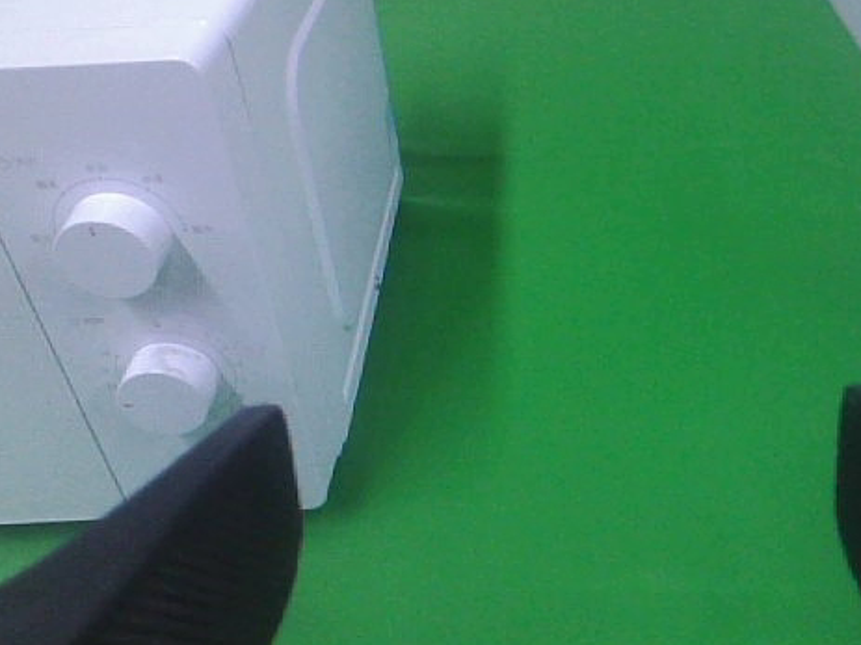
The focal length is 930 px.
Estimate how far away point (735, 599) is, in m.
0.403
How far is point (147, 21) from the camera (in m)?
0.325
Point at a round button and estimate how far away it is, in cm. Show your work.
Location: (168, 389)
Endpoints: (127, 371), (211, 406)
Size in the image = sqrt((211 - 127)^2 + (406 - 371)^2) = 91 px
True size: about 3.4 cm
Distance = focal length * true size / size in the image = 930 * 3.4 / 91 = 34.7 cm
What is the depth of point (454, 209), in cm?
63.5
